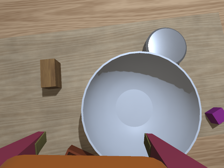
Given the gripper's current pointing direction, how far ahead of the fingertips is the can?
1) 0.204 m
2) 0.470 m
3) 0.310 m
1
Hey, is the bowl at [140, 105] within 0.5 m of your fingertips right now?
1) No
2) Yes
2
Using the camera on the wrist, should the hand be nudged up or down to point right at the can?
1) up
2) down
1
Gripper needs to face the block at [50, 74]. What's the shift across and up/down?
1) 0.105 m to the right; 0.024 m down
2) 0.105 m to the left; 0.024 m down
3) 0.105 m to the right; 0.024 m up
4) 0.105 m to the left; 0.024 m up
4
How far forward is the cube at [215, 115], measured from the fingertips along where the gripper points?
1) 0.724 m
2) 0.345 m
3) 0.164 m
3
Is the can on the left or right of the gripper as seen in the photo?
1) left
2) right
2
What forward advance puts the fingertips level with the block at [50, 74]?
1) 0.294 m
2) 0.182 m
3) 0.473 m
2
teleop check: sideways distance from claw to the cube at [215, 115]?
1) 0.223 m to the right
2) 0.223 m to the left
1
